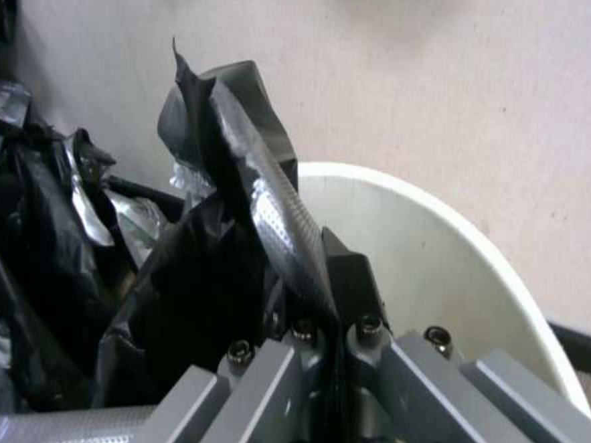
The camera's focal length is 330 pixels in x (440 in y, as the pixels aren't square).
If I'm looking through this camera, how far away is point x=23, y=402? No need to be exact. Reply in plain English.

The z-distance from the camera to point x=23, y=402 is 32 cm.

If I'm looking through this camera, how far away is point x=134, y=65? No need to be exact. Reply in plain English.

The z-distance from the camera to point x=134, y=65 is 45 cm.

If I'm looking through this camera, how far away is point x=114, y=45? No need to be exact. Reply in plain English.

The z-distance from the camera to point x=114, y=45 is 44 cm.

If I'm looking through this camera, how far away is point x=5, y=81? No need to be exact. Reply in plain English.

The z-distance from the camera to point x=5, y=81 is 52 cm.

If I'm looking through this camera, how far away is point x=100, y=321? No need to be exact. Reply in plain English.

The z-distance from the camera to point x=100, y=321 is 41 cm.

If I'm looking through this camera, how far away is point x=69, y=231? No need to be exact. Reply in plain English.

The z-distance from the camera to point x=69, y=231 is 41 cm.

